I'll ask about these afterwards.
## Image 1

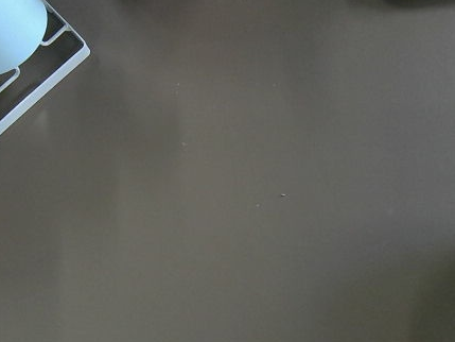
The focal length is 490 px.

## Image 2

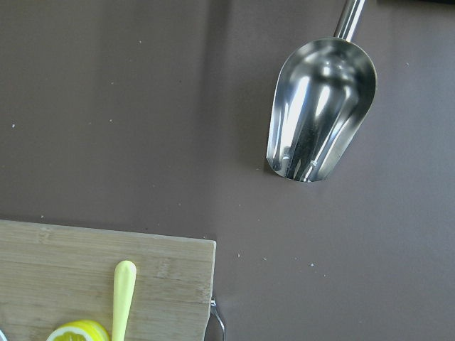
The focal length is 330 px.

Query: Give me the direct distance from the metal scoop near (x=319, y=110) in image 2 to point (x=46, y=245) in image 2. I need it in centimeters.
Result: My estimate is 32.4 cm.
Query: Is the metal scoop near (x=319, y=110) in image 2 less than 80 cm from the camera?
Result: Yes.
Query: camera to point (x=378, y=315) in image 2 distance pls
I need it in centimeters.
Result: About 35.6 cm from the camera.
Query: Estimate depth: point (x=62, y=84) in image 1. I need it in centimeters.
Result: The camera is 41.9 cm from point (x=62, y=84) in image 1.
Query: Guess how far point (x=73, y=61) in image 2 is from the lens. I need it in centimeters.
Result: Close to 37.7 cm.
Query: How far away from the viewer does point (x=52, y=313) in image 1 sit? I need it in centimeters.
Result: Close to 37.7 cm.
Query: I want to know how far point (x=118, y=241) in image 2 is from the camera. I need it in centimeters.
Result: That's 35.2 cm.
